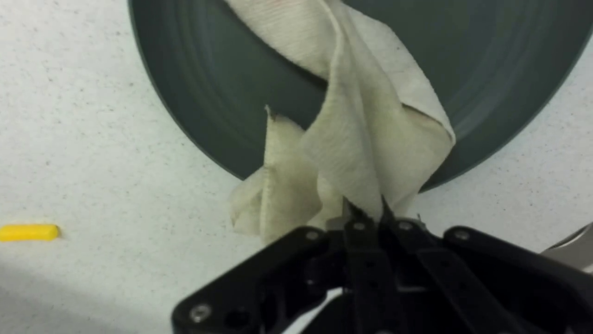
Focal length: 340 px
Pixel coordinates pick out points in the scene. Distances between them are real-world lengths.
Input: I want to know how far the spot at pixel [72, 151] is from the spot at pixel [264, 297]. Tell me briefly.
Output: ~248 mm
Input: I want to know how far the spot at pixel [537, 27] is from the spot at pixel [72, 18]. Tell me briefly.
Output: ~286 mm
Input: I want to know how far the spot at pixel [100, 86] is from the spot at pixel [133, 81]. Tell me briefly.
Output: ~25 mm
